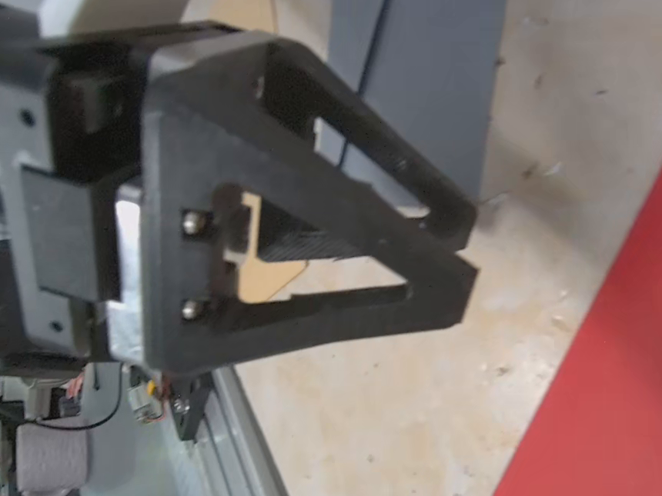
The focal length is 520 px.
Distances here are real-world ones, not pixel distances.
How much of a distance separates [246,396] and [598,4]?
27.7 cm

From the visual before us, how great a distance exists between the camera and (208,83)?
4.13 inches

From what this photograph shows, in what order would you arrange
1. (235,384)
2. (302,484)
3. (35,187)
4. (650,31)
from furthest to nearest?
(235,384), (302,484), (650,31), (35,187)

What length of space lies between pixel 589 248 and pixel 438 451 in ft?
0.29

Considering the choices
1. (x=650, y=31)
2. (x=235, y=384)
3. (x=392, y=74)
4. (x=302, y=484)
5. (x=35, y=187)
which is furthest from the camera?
(x=235, y=384)

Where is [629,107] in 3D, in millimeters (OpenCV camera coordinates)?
(79, -33, 137)

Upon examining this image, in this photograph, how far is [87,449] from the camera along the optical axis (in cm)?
73.6

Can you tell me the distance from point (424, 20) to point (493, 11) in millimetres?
34

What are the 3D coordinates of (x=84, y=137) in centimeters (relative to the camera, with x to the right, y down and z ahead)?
(-4.7, -1.9, 10.8)

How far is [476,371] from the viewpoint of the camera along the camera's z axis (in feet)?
0.56

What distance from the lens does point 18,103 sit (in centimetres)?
9.9

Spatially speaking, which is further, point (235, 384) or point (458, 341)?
point (235, 384)

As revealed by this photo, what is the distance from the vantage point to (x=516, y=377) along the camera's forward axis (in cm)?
15.6

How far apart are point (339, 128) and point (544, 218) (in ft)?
0.22

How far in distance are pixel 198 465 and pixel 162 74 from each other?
1.057 feet

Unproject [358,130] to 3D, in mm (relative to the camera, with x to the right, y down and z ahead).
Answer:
(9, -31, 159)

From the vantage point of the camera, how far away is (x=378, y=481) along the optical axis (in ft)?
0.69

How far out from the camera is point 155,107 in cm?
10.1

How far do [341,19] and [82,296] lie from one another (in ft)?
0.61

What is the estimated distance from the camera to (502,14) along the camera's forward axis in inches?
6.96

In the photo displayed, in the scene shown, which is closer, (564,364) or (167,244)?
(167,244)

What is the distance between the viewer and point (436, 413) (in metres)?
0.18

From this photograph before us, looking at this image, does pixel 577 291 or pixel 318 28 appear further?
pixel 318 28
